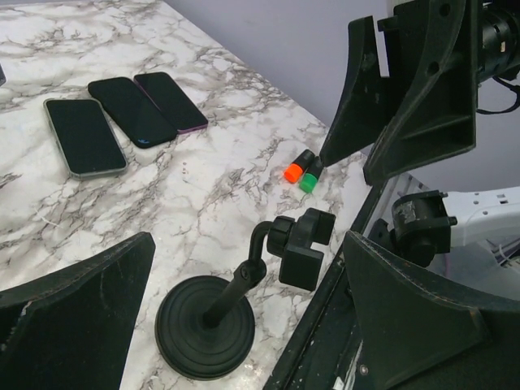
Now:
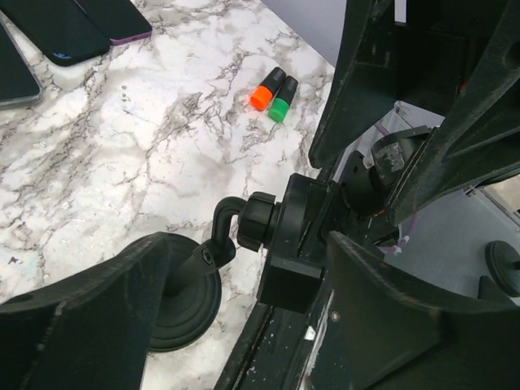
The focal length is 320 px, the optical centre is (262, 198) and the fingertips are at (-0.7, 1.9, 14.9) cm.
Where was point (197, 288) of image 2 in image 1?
[234, 321]
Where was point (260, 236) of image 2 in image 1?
[282, 242]
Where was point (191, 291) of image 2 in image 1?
[228, 325]
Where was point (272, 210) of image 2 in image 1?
[291, 225]
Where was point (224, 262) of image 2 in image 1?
[258, 278]
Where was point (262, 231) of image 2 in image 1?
[283, 239]
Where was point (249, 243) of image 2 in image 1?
[274, 248]
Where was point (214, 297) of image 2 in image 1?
[248, 333]
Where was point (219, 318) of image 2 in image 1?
[252, 356]
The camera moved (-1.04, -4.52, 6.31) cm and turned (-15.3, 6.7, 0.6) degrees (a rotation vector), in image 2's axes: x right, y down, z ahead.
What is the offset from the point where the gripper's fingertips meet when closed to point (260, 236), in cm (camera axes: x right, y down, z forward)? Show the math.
Match in image 1: (282, 242)
Lens distortion: small
Without the rotation = (282, 242) rotated by (15.3, -6.7, -0.6) degrees = (244, 156)
Disparity in y = 156 − 236 = -80 px
Pixels from centre = 156 − 198 = -42 px
Depth = (focal length × move down − pixels from centre × move ahead) ÷ disparity = (320 × (-4.52) − (-42) × 6.31) ÷ (-80) = (-1446.4 − (-265.02)) ÷ (-80) = -1181.38 ÷ (-80) = 14.8 cm
Right of the camera = (x − centre x) × depth ÷ focal length = (260 − 262) × 14.8 ÷ 320 = -0.1 cm
Down from the camera = (y − centre y) × depth ÷ focal length = (236 − 198) × 14.8 ÷ 320 = 1.8 cm
Offset = (right, down, depth) − fingertips = (-0.1, 1.8, 14.8) − (-0.7, 1.9, 14.9) = (0.6, -0.1, -0.1) cm
Between the fingers? yes
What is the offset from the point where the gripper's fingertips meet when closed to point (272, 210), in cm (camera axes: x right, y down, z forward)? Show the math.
Match in image 1: (291, 225)
Lens distortion: small
Without the rotation = (291, 225) rotated by (15.3, -6.7, -0.6) degrees = (253, 139)
Disparity in y = 139 − 210 = -71 px
Pixels from centre = 139 − 198 = -59 px
Depth = (focal length × move down − pixels from centre × move ahead) ÷ disparity = (320 × (-4.52) − (-59) × 6.31) ÷ (-71) = (-1446.4 − (-372.29)) ÷ (-71) = -1074.11 ÷ (-71) = 15.1 cm
Right of the camera = (x − centre x) × depth ÷ focal length = (272 − 262) × 15.1 ÷ 320 = 0.5 cm
Down from the camera = (y − centre y) × depth ÷ focal length = (210 − 198) × 15.1 ÷ 320 = 0.6 cm
Offset = (right, down, depth) − fingertips = (0.5, 0.6, 15.1) − (-0.7, 1.9, 14.9) = (1.2, -1.3, 0.2) cm
Between the fingers? maybe
